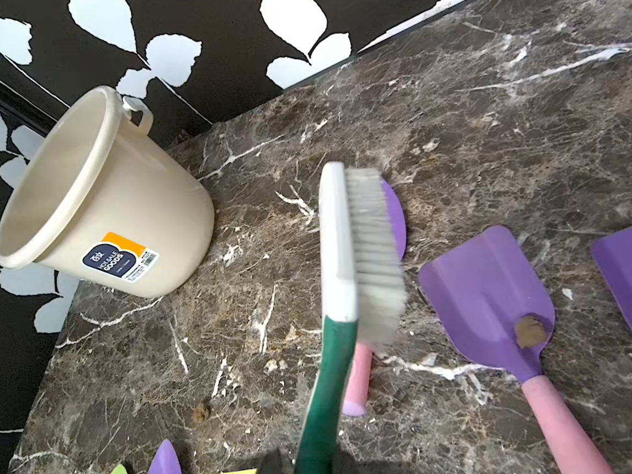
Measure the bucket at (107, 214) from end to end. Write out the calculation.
True span ≈ 24.6 cm
Endpoints: (26, 170), (213, 210)
Span in the image = √((213 - 26)² + (210 - 170)²) = 191 px
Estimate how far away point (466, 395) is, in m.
0.262
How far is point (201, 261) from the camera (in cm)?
49.9
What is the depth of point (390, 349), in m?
0.306
